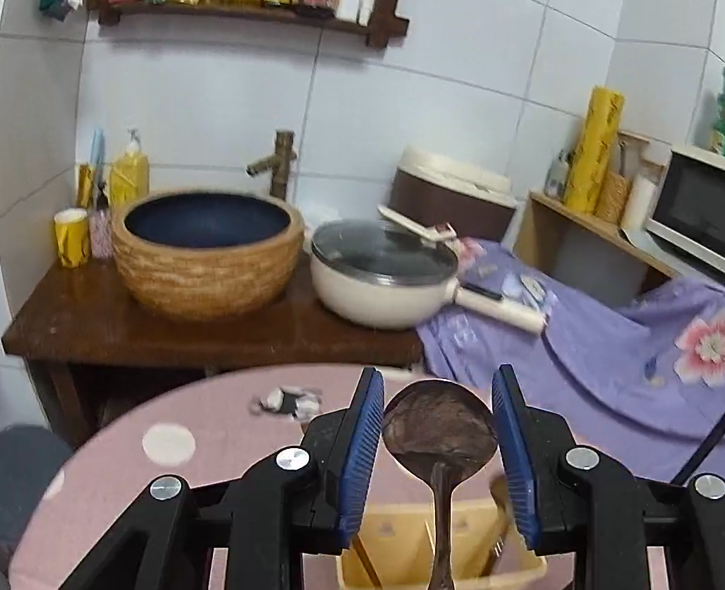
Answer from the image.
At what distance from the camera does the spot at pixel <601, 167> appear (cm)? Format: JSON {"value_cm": 101.6}
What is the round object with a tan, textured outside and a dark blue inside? A sink basin
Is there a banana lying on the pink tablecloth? No, there is no banana on the pink tablecloth.
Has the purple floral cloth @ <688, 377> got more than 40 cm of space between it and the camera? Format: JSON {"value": true}
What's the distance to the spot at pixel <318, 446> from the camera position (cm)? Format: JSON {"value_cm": 9.3}
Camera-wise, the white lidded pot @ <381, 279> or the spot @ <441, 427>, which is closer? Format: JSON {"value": "spot @ <441, 427>"}
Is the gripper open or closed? Open, around the ladle
